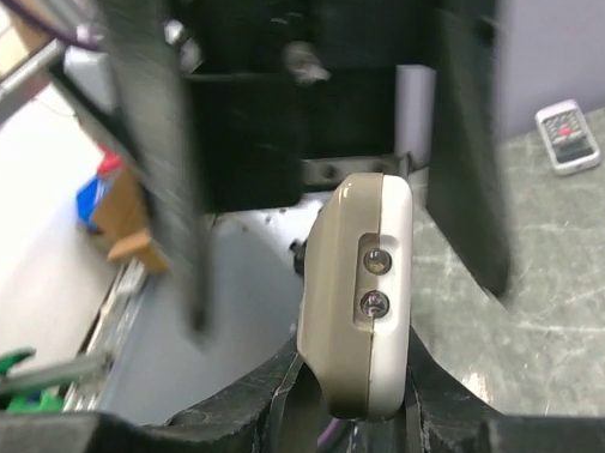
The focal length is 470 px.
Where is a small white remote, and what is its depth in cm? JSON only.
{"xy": [561, 122], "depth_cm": 61.8}
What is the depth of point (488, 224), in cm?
13.6
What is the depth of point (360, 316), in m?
0.085
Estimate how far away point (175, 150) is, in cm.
12.0
